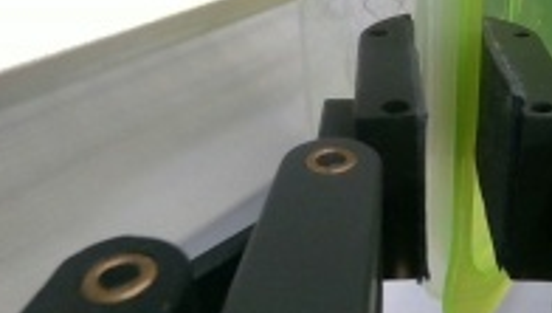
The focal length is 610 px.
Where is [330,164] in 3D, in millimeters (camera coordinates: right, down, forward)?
(7, 1, 77)

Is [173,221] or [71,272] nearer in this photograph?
[71,272]

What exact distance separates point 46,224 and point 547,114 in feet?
0.983

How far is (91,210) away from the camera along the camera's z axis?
0.346 m

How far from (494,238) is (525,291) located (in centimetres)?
37.6

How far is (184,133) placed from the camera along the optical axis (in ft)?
1.269

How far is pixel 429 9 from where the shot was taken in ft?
0.337

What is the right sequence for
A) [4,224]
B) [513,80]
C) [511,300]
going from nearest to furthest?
[513,80] → [4,224] → [511,300]

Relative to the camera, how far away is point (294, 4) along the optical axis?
1.573ft

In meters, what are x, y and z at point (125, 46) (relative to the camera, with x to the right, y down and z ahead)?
(-0.092, -0.070, 0.406)

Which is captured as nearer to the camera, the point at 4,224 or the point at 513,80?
the point at 513,80

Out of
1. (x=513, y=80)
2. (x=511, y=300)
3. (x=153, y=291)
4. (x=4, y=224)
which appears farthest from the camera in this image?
(x=511, y=300)

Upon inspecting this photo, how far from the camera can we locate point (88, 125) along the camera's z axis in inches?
14.55

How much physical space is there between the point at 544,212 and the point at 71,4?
376 mm

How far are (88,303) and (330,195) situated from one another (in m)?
0.025

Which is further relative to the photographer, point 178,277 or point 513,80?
point 513,80

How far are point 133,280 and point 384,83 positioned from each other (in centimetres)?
4.4

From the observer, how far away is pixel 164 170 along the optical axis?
0.371 meters

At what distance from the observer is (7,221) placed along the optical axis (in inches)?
13.03

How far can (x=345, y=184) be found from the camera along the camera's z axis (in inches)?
2.79

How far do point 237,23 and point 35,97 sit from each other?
14.5cm

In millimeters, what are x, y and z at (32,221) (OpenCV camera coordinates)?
(-116, 30, 334)

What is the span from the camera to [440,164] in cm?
11.2
